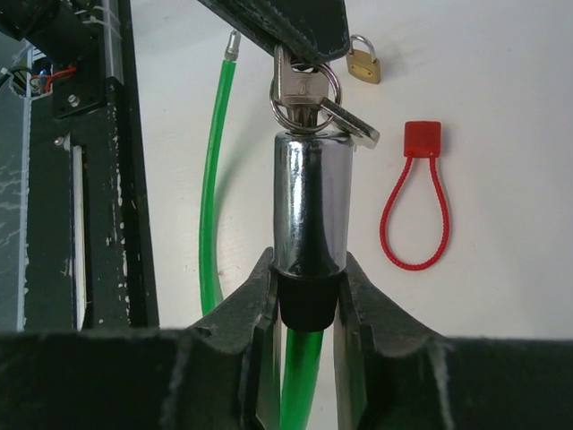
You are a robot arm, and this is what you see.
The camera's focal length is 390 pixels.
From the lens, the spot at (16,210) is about 18.6 inches away.
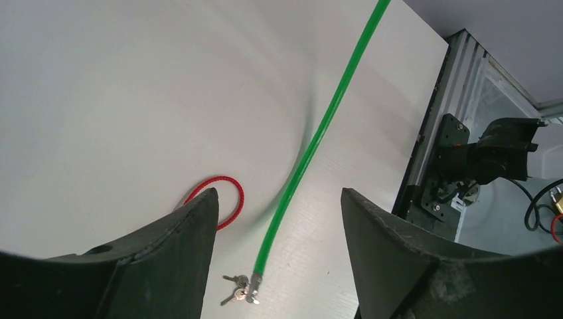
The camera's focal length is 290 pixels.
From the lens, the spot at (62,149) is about 11.9 inches away.
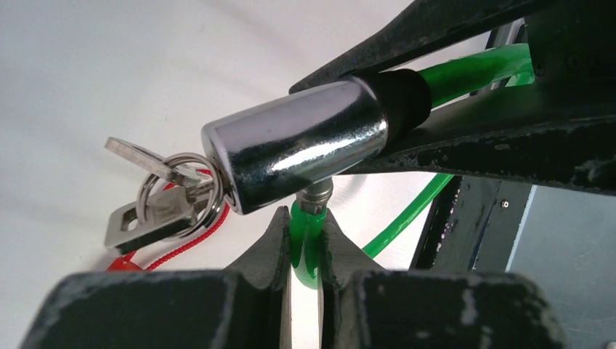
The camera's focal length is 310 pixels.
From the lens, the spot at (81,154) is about 10.3 inches away.
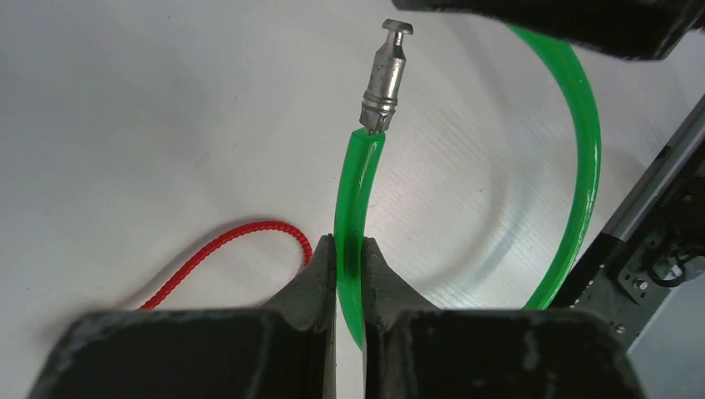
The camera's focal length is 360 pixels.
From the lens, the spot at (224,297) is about 8.4 inches away.
